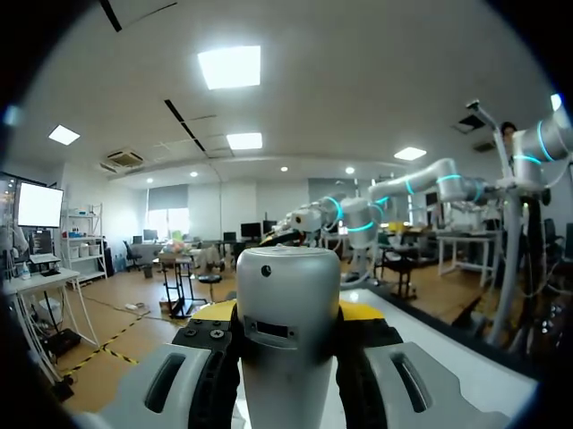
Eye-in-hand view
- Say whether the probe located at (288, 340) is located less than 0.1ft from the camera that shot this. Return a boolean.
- False
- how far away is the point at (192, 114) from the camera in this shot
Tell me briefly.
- 6.8ft from the camera.
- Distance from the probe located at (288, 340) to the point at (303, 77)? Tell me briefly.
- That's roughly 7.5ft.
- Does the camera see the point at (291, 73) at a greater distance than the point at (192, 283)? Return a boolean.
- False
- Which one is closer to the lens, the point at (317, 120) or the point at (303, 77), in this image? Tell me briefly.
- The point at (303, 77).
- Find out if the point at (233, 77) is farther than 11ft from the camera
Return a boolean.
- False
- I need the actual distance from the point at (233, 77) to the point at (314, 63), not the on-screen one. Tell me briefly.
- Approximately 2.8ft.
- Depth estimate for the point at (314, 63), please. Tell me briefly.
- About 4.6ft.
